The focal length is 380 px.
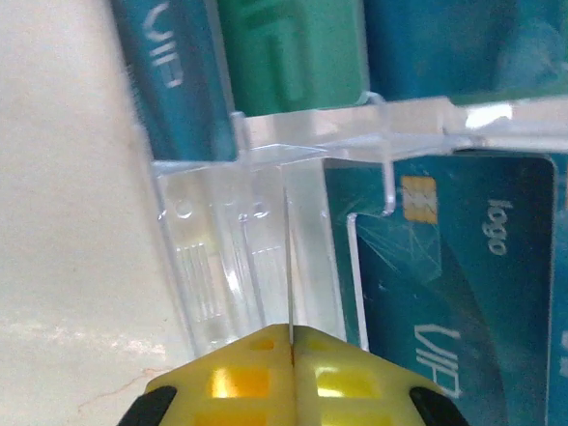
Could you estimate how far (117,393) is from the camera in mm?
154

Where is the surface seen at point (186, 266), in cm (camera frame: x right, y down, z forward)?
(-3.8, 2.1, 14.8)

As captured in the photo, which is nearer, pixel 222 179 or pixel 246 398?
pixel 246 398

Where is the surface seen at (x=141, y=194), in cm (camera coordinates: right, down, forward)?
(-5.1, -0.7, 13.7)

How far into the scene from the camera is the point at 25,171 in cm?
12.5

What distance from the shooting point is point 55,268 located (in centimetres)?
13.5

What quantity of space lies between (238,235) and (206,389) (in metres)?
0.09

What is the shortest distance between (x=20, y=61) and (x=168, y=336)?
10.9 centimetres

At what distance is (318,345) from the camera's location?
8.0 cm

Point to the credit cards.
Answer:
(453, 268)

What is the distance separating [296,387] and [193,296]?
96 millimetres

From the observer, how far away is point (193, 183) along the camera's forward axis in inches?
5.54

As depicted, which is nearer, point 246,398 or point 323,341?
point 246,398

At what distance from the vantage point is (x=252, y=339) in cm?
8.2

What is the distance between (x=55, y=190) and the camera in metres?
0.13

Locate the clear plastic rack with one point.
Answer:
(269,169)

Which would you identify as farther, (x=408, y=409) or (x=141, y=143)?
(x=141, y=143)

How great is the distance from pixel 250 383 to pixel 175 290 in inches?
3.32

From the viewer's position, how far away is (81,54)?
121 millimetres
